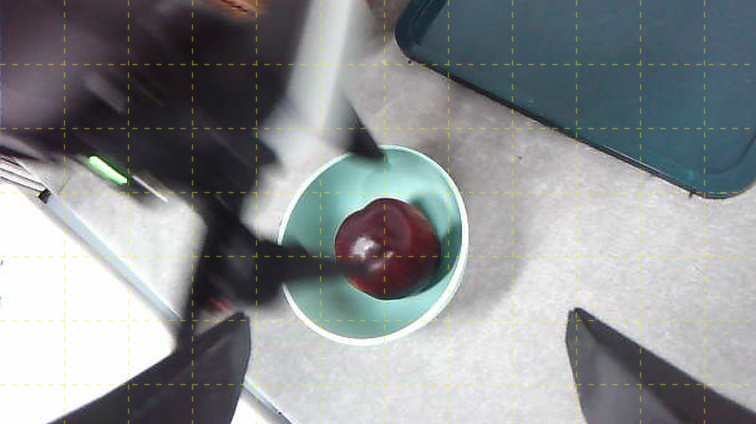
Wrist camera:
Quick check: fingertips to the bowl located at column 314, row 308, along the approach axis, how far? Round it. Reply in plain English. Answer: The fingertips would draw even with the bowl located at column 314, row 308 after a forward move of 7 in.
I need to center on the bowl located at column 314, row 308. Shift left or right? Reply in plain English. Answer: Horizontally, the bowl located at column 314, row 308 is offset from the gripper to the left.
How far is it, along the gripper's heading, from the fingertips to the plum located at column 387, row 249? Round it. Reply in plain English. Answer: Depth-wise, along the approach, the plum located at column 387, row 249 lies in front of the fingers by 7 in.
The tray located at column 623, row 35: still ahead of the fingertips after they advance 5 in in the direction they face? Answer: Yep
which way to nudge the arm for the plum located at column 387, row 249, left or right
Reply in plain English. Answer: Aligning the TCP with the plum located at column 387, row 249 requires a shift to the left.
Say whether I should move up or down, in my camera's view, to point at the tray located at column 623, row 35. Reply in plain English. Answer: For the jaws to point directly at the tray located at column 623, row 35, the camera frame direction is up.
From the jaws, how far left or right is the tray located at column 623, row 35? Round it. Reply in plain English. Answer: I need to move sideways to line up with the tray located at column 623, row 35, and the move is 6 in right.
